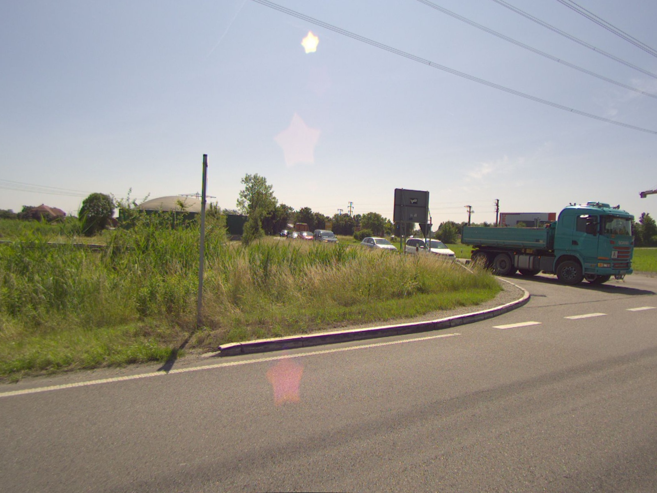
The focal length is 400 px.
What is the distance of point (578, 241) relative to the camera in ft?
59.2

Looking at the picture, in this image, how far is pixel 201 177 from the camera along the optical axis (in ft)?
20.3

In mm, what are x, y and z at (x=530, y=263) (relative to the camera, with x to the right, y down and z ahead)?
(9740, 823, 20107)

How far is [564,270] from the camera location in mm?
18485

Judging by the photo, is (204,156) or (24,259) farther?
(24,259)

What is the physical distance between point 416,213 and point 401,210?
0.93 m

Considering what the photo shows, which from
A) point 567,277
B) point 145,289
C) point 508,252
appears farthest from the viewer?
point 508,252

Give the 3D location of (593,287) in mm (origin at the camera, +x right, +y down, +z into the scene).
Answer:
(10299, 1552, 16335)

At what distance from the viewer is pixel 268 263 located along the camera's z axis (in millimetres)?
10514

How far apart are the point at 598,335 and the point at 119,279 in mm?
9166

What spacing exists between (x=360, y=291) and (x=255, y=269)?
9.21 ft

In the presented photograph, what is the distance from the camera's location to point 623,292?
596 inches

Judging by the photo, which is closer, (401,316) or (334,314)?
(334,314)

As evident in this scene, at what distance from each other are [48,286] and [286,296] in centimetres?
482

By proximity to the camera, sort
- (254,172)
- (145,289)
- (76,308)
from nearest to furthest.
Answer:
(76,308), (145,289), (254,172)

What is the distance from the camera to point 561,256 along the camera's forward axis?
19219 mm

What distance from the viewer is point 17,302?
264 inches

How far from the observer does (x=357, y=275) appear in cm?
1108

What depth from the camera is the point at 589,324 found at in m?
8.78

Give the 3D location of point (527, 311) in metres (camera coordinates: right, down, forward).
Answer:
(4.82, 1.53, 10.11)

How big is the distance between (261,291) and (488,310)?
17.3 ft

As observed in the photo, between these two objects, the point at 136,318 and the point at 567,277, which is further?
the point at 567,277

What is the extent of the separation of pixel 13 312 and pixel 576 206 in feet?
66.0
